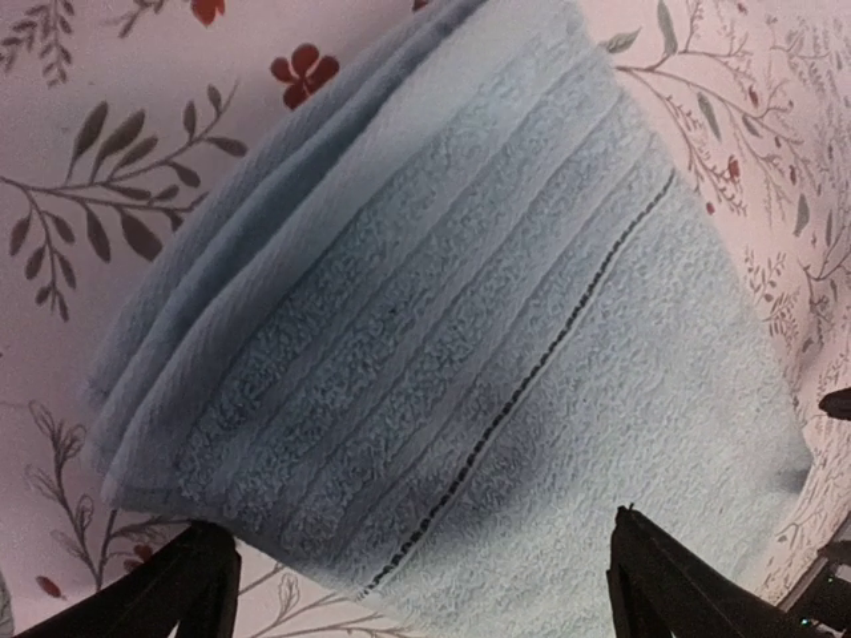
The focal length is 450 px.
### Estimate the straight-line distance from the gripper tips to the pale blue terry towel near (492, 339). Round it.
5 centimeters

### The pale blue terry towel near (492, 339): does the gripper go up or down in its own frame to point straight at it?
up

